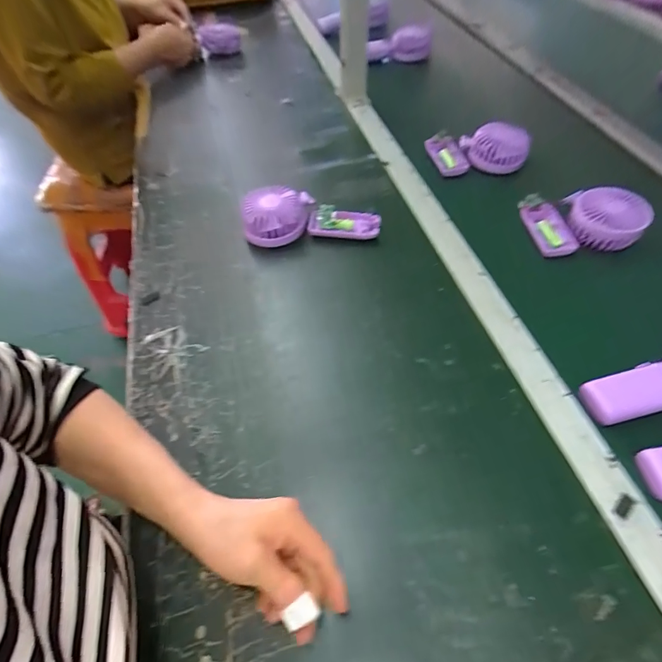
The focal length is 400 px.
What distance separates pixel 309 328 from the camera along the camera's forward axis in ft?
1.490

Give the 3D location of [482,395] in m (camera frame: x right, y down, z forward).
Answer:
(0.153, 0.065, 0.402)

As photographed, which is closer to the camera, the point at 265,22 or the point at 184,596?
the point at 184,596

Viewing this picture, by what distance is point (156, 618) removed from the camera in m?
0.307

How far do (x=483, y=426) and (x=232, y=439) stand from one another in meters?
0.244

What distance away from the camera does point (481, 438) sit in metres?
0.376

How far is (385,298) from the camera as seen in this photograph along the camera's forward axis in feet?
1.556

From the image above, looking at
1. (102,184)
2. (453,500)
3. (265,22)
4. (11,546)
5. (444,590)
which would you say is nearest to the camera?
(11,546)

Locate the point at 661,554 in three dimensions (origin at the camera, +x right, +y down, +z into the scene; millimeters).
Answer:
(264, 179, 319)

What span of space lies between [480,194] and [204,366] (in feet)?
1.810

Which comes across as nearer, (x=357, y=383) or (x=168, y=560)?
(x=168, y=560)

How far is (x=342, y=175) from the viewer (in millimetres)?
651

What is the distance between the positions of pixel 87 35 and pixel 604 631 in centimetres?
117.5

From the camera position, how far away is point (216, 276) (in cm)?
52.2

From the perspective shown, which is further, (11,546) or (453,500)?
(453,500)

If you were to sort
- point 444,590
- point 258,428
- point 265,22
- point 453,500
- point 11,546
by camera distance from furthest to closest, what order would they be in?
point 265,22 > point 258,428 > point 453,500 > point 444,590 > point 11,546

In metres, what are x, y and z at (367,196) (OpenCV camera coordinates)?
(0.056, -0.205, 0.611)

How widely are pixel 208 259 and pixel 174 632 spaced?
0.404 metres

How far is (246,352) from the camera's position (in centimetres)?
44.8

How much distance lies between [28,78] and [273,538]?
964 mm

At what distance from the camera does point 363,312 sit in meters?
0.466

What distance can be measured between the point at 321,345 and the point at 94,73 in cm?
78.1

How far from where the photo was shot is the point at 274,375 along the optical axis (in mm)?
426
